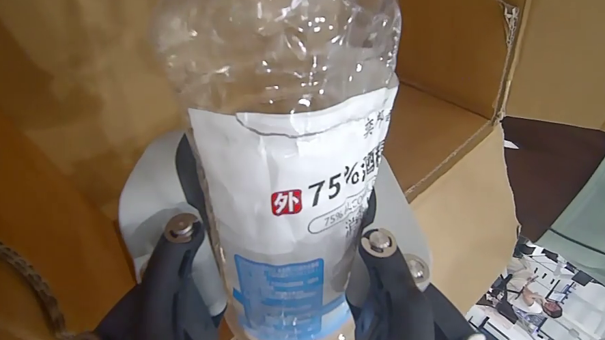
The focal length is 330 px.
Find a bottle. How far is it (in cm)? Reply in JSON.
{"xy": [278, 24], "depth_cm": 6.4}
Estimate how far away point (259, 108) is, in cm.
6.9
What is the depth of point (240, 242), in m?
0.092
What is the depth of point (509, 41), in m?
0.196
